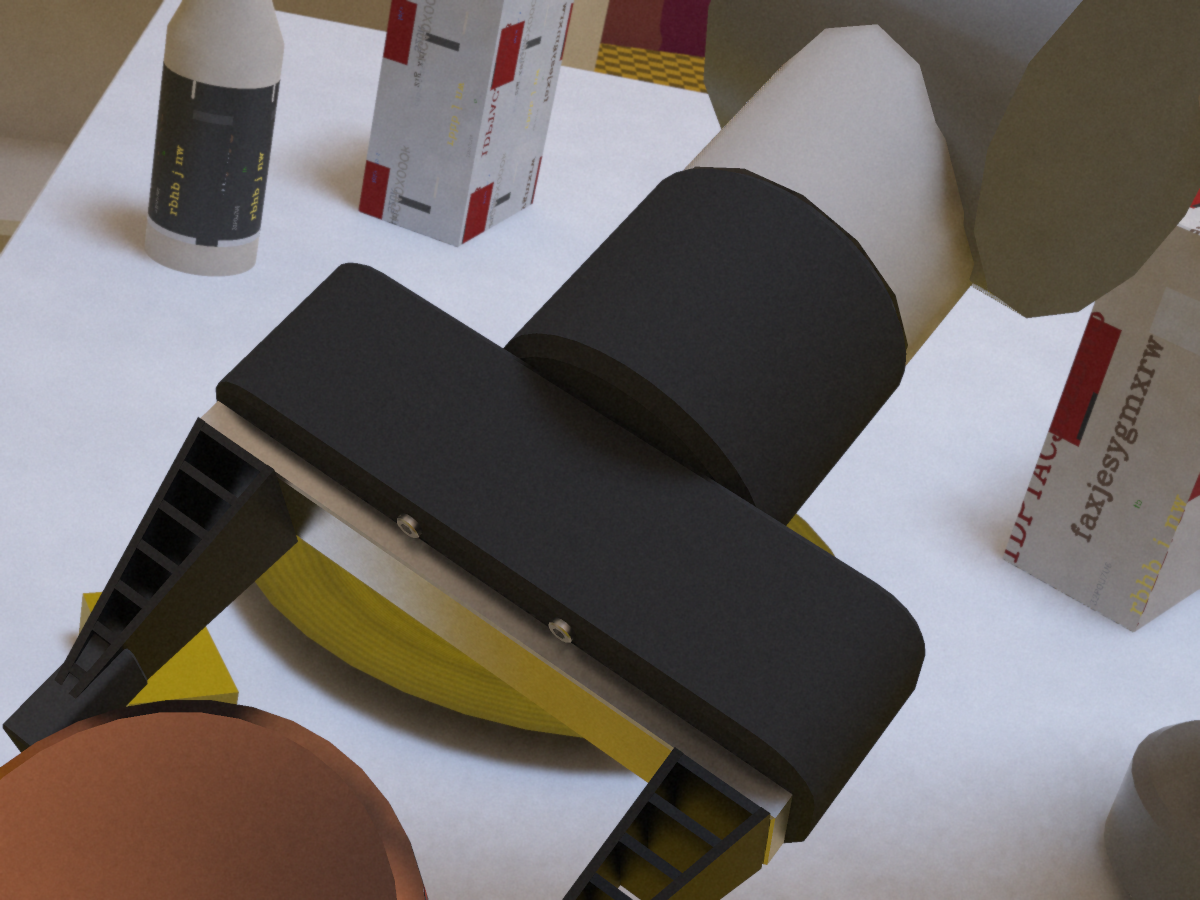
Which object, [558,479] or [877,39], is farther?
[877,39]

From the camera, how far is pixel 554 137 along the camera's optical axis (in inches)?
44.89

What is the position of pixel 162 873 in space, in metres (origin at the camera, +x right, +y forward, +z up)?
(-0.068, 0.288, -0.066)

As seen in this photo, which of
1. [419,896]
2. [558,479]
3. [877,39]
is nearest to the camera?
[419,896]

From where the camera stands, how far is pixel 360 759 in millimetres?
563

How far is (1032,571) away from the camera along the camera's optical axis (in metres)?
0.76

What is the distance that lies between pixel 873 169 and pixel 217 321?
51.4 centimetres

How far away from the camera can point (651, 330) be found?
32.4cm

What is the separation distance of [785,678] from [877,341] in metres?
0.07

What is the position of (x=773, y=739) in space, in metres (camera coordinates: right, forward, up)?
(0.028, 0.296, -0.047)

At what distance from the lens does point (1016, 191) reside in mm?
357

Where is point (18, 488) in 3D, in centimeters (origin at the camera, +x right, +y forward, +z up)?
(-20.8, 65.7, -1.4)

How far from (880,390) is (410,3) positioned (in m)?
0.61

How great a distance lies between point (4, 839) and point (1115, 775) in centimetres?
44.8

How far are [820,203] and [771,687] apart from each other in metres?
0.10

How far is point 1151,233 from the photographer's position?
393 mm

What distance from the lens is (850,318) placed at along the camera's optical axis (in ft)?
1.10

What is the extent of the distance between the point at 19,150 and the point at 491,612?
5.713ft

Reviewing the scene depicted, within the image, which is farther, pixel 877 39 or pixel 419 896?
pixel 877 39

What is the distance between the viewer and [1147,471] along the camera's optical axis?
715 millimetres

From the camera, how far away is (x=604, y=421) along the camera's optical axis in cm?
32.9

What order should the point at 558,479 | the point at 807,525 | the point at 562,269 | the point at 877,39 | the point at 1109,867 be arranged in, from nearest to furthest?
the point at 558,479 < the point at 877,39 < the point at 1109,867 < the point at 807,525 < the point at 562,269
